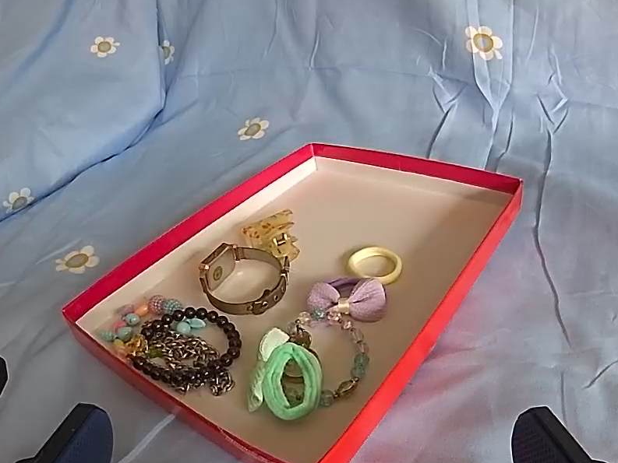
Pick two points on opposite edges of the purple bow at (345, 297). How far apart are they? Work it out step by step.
Actual size: about 4.7 cm
Endpoints: (308, 296), (386, 300)
Size in the image = sqrt((386 - 308)^2 + (300 - 296)^2) = 78 px
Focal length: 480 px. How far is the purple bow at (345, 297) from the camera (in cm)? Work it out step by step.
Distance from the camera = focal length * actual size / size in the image = 480 * 4.7 / 78 = 28.9 cm
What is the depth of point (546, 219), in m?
0.368
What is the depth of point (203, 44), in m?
0.721
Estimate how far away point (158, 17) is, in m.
0.761
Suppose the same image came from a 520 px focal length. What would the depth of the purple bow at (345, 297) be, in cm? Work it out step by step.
Distance from the camera = focal length * actual size / size in the image = 520 * 4.7 / 78 = 31.3 cm
